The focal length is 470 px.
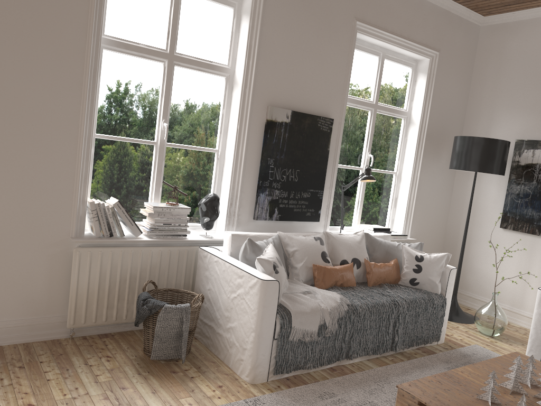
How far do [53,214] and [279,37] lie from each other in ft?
6.90

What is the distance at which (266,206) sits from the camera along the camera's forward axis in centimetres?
379

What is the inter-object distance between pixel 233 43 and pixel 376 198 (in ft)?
7.33

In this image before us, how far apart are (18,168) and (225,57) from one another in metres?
1.71

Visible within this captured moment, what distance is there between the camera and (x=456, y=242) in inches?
206

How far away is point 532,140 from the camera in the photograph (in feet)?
15.0

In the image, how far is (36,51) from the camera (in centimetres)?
272

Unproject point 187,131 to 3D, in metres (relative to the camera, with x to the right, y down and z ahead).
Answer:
(-0.63, -0.54, 3.56)

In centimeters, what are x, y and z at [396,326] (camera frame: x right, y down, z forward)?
(91, 89, 340)

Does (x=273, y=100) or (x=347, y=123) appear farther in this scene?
(x=347, y=123)

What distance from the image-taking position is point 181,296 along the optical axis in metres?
3.20

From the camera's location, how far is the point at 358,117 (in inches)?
180

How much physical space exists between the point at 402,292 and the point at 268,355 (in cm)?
136

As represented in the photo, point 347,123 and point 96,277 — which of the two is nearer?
point 96,277

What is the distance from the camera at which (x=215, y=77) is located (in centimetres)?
363

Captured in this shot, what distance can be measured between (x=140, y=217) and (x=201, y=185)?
1.76ft

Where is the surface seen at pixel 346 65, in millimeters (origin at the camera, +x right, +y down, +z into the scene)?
(668, -1200, 4100)

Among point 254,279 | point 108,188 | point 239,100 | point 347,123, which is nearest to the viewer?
point 254,279

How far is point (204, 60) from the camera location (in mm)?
3534

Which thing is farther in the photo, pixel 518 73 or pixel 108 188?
pixel 518 73

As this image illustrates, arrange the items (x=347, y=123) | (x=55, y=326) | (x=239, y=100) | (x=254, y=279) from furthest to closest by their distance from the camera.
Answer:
(x=347, y=123) > (x=239, y=100) > (x=55, y=326) > (x=254, y=279)

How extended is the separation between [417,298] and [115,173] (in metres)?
2.42

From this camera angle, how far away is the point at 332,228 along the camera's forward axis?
4.57m
